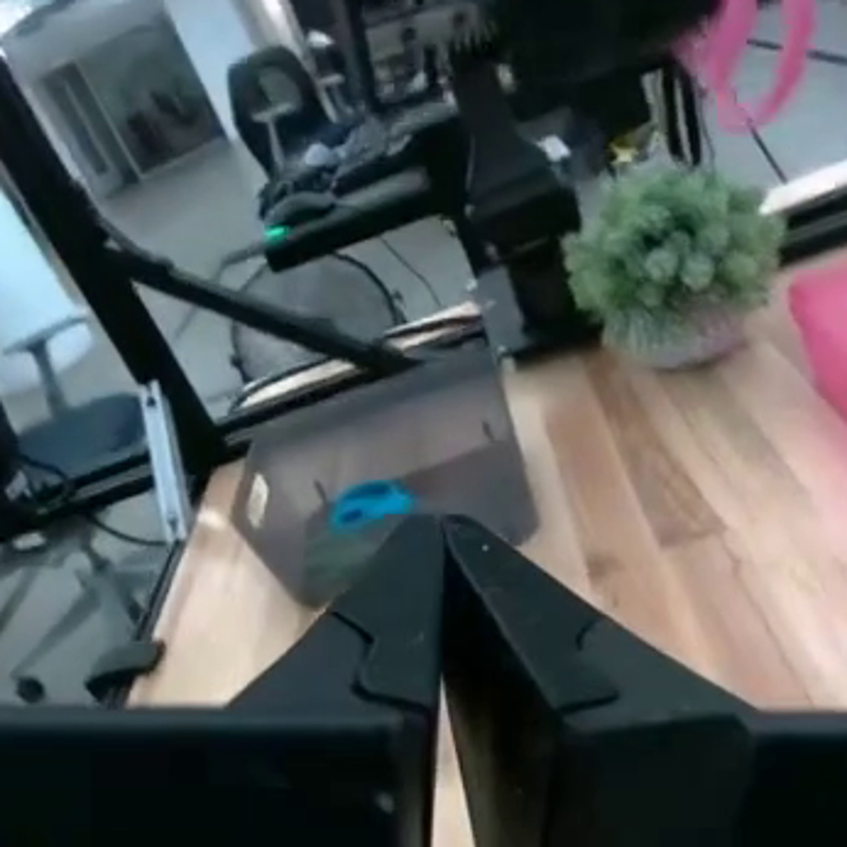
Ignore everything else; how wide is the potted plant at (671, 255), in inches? 4.9 inches.
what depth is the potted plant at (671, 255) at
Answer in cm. 52.9 centimeters.
